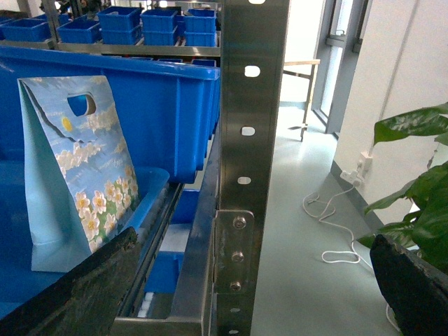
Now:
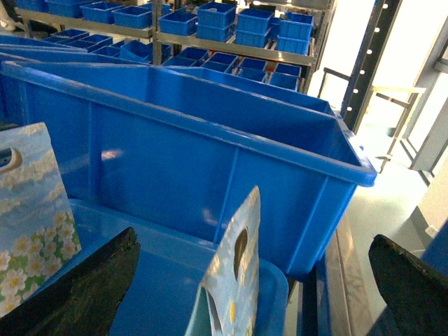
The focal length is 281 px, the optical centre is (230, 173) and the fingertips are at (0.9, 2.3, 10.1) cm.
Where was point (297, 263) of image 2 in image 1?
[181, 165]
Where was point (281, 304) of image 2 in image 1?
[160, 184]
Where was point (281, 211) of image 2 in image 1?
[154, 120]
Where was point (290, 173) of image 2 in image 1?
[151, 85]
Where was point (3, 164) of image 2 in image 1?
out of view
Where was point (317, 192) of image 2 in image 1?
[175, 95]
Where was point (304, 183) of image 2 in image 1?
[164, 91]
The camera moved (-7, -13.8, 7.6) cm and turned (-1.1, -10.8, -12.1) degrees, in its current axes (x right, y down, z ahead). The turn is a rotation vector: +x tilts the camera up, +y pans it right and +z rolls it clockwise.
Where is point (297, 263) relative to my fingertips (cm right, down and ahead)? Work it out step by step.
In image 1: (181, 165)
Lens distortion: small
With the camera's turn undone = (181, 165) rotated by (1.1, 10.8, 12.1) degrees = (237, 155)
Parallax in y = 155 − 263 = -108 px
Pixels from centre = 155 − 173 = -18 px
Depth = (focal length × move down − pixels from centre × move ahead) ÷ parallax = (281 × (-13.8) − (-18) × 7.6) ÷ (-108) = (-3877.8 − (-136.8)) ÷ (-108) = -3741 ÷ (-108) = 34.6 cm
Right of the camera = (x − centre x) × depth ÷ focal length = (297 − 230) × 34.6 ÷ 281 = 8.2 cm
Down from the camera = (y − centre y) × depth ÷ focal length = (263 − 173) × 34.6 ÷ 281 = 11.1 cm
From the fingertips = (right, down, depth) − fingertips = (8.2, 11.1, 34.6) − (0.9, 2.3, 10.1) = (7.3, 8.8, 24.5) cm
Between the fingers? no
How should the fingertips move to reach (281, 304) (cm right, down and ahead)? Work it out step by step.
In image 1: (160, 184)
Lens distortion: small
With the camera's turn undone = (160, 184) rotated by (1.1, 10.8, 12.1) degrees = (214, 169)
Parallax in y = 169 − 304 = -135 px
Pixels from centre = 169 − 173 = -4 px
Depth = (focal length × move down − pixels from centre × move ahead) ÷ parallax = (281 × (-13.8) − (-4) × 7.6) ÷ (-135) = (-3877.8 − (-30.4)) ÷ (-135) = -3847.4 ÷ (-135) = 28.5 cm
Right of the camera = (x − centre x) × depth ÷ focal length = (281 − 230) × 28.5 ÷ 281 = 5.2 cm
Down from the camera = (y − centre y) × depth ÷ focal length = (304 − 173) × 28.5 ÷ 281 = 13.3 cm
From the fingertips = (right, down, depth) − fingertips = (5.2, 13.3, 28.5) − (0.9, 2.3, 10.1) = (4.3, 11.0, 18.4) cm
Between the fingers? no
